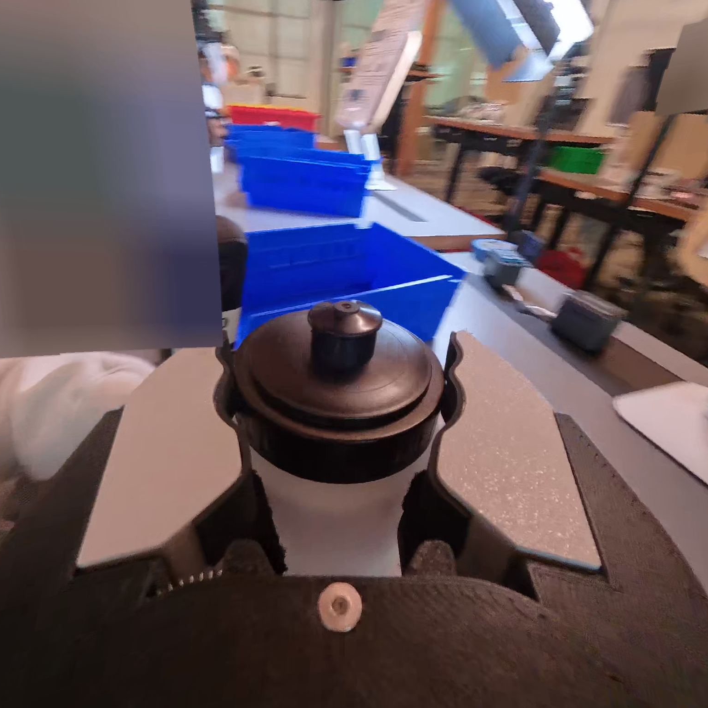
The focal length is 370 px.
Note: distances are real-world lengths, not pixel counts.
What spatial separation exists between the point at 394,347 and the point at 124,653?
0.090m

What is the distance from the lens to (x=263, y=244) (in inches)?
20.12

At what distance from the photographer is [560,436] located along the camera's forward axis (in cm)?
8.5

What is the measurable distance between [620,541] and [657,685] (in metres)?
0.020

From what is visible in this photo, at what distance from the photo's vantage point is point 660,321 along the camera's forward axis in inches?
85.08

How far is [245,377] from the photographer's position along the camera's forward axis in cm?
10.5

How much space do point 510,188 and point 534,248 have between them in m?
1.940

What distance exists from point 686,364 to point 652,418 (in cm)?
17.7

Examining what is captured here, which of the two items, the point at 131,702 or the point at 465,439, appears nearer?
the point at 131,702

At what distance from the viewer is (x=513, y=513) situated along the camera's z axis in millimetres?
68

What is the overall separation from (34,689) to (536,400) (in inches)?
4.10

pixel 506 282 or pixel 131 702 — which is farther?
pixel 506 282

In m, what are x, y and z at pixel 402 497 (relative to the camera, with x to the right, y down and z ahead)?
(0.037, 0.113, 0.296)

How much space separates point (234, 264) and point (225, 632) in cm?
16.7

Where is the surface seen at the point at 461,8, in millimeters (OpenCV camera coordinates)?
(231, -751, 809)

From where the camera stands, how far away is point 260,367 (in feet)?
0.340

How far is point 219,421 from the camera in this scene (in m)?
0.084

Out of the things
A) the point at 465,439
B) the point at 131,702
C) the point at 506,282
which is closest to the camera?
the point at 131,702

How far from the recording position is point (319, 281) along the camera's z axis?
585 mm

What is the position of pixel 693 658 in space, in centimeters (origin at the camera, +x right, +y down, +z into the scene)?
(4.5, 4.0, 5.1)

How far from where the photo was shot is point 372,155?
1052 millimetres

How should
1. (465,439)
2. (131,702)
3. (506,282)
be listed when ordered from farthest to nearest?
1. (506,282)
2. (465,439)
3. (131,702)
